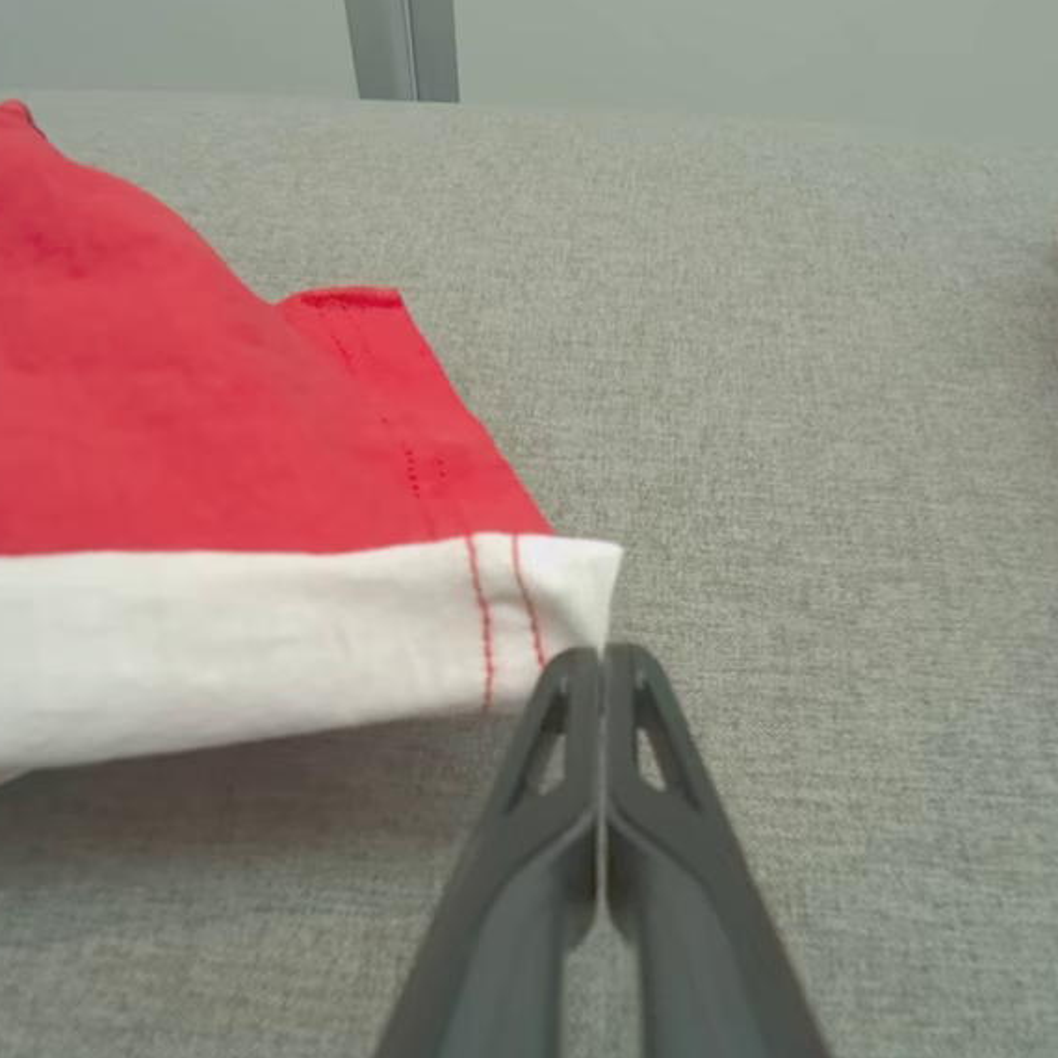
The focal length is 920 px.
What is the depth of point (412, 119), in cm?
33.3
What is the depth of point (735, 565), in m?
0.177
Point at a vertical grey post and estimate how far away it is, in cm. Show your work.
Pixel: (414, 21)
Opposite edges: (347, 21), (452, 14)
Apparent span = √((452 − 347)² + (21 − 14)²) = 105 px
True span ≈ 7.0 cm
Depth = focal length × true span / apparent span = 920 × 7.0 / 105 = 61.3 cm
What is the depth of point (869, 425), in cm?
20.5
